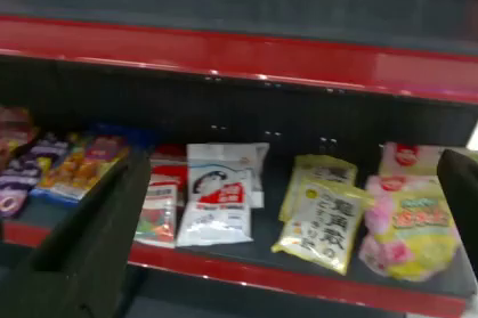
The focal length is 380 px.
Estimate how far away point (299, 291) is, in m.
0.666
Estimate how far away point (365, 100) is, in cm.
73.6
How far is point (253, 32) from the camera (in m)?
0.363
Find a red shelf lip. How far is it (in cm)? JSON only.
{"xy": [443, 76], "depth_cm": 35.0}
